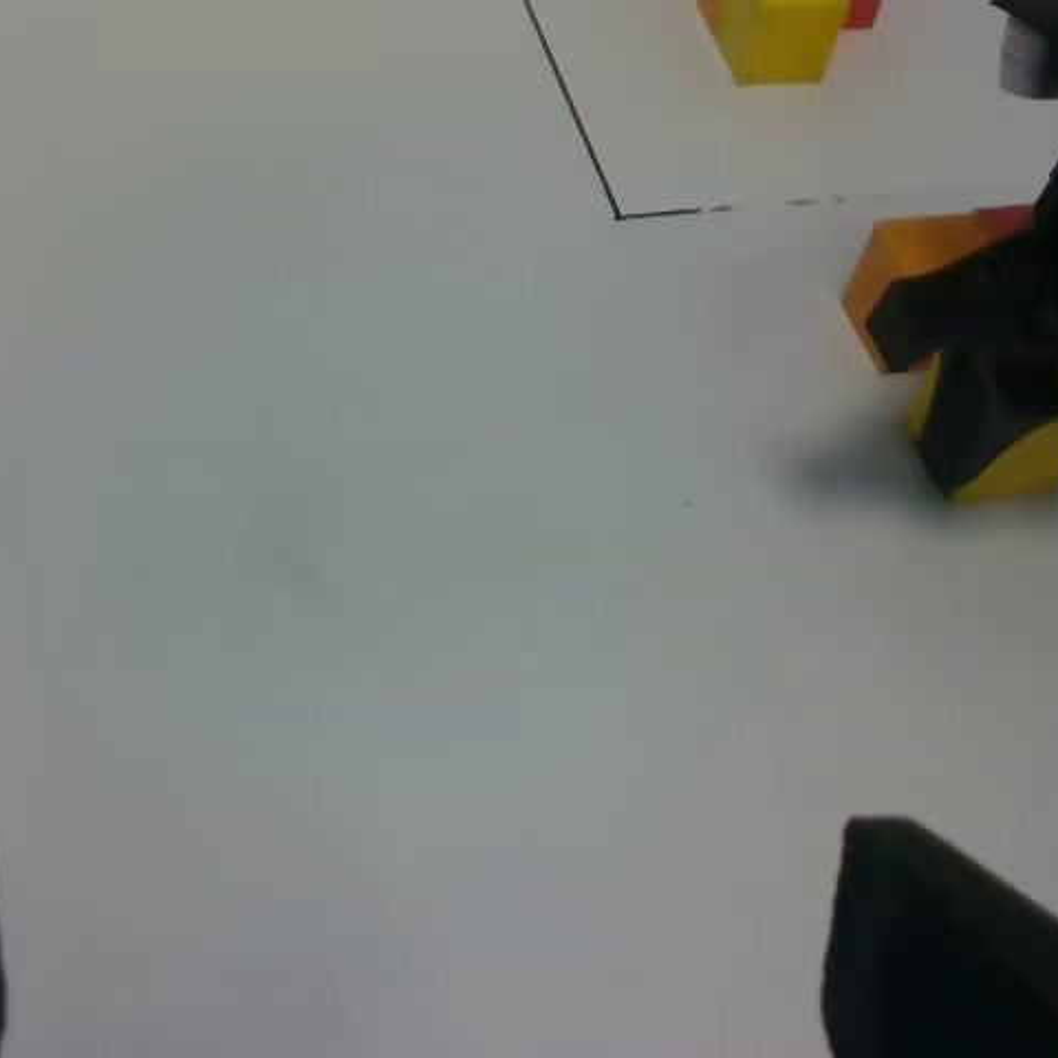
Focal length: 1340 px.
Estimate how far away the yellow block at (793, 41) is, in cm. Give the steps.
Actual span ≈ 4.9 cm
Edges: (719, 41), (836, 41)
Span in the image = 836 - 719 = 117 px
Depth = focal length * actual span / span in the image = 1340 * 4.9 / 117 = 56.1 cm
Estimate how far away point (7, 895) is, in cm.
36.1
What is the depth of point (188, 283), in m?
0.50
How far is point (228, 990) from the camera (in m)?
0.35
